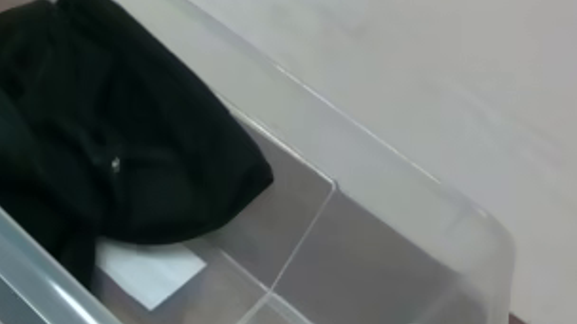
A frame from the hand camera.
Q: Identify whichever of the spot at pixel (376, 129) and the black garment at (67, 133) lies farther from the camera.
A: The spot at pixel (376, 129)
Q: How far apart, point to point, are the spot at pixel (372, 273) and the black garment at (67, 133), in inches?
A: Around 8.3in
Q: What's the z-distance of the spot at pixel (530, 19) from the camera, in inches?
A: Around 23.3in
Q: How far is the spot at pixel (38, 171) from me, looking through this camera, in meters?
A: Around 0.283m
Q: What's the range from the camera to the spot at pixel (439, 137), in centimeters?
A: Around 63.8cm
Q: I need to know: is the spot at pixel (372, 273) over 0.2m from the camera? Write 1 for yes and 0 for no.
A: 1
